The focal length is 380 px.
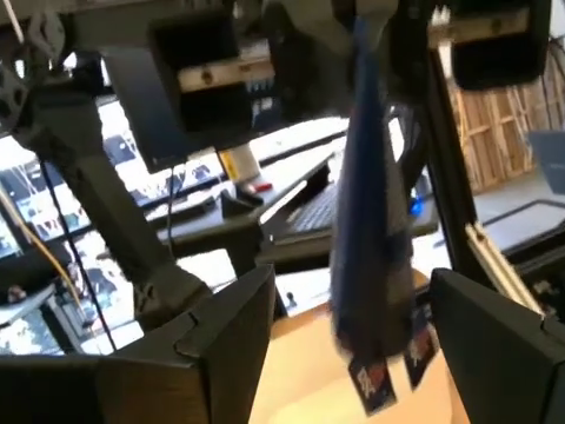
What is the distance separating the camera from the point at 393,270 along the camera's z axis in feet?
0.367

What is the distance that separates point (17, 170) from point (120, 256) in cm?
298.5

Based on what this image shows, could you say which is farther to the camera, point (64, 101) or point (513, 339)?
point (64, 101)

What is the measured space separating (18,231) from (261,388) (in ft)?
10.105

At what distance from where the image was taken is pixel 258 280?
0.307ft

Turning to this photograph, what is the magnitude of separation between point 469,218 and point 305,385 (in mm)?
271

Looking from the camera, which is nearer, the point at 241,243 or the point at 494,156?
the point at 241,243

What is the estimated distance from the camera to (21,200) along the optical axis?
286.8 centimetres

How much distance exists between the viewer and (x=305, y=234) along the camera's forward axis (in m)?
0.727

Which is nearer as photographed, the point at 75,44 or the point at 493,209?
the point at 75,44

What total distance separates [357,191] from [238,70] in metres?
0.112

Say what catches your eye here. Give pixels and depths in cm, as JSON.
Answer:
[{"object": "thin dark blue packet", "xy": [369, 240], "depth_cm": 11.1}]

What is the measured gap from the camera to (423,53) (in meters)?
0.166

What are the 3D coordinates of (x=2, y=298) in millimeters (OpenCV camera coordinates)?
(-1249, 389, 1809)

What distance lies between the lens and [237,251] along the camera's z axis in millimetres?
777

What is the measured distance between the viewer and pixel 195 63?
0.195 meters

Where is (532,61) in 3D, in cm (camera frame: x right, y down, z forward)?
(11.9, -7.2, 17.1)

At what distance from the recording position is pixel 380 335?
118 millimetres
